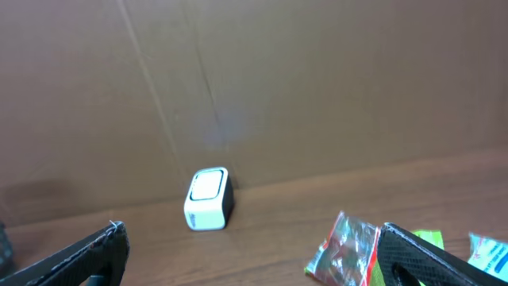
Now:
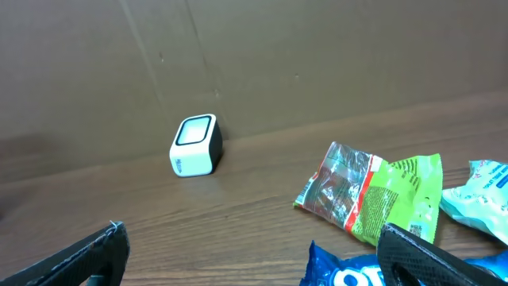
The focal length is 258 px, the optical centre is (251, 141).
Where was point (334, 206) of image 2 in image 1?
[344, 280]
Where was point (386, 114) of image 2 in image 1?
[388, 168]
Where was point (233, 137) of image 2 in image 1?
[243, 186]
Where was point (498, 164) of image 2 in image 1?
[495, 245]
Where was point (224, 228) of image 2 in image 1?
out of view
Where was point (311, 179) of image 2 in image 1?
[321, 248]
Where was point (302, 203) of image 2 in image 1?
[314, 272]
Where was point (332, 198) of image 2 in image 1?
[342, 270]
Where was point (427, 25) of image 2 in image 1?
[423, 90]
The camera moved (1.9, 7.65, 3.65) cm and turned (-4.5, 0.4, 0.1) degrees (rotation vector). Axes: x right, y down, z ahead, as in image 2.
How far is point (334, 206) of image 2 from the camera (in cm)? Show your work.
Same point in image 1: (344, 280)
Lens distortion: small
Without the rotation = (344, 280) rotated by (4.5, -0.4, -0.1) degrees = (339, 254)
Disparity in y = 254 - 206 = 48 px
Pixels from centre = 254 - 141 = 113 px
Depth = (focal length * move down - pixels from centre * move ahead) / disparity = (258 * 7.65 - 113 * 3.65) / 48 = (1973.7 - 412.45) / 48 = 1561.25 / 48 = 32.5 cm
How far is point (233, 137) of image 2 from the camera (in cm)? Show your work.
Same point in image 1: (243, 186)
Lens distortion: small
Without the rotation = (243, 186) rotated by (4.5, -0.4, -0.1) degrees = (241, 165)
Disparity in y = 165 - 137 = 28 px
Pixels from centre = 165 - 141 = 24 px
Depth = (focal length * move down - pixels from centre * move ahead) / disparity = (258 * 7.65 - 24 * 3.65) / 28 = (1973.7 - 87.6) / 28 = 1886.1 / 28 = 67.4 cm
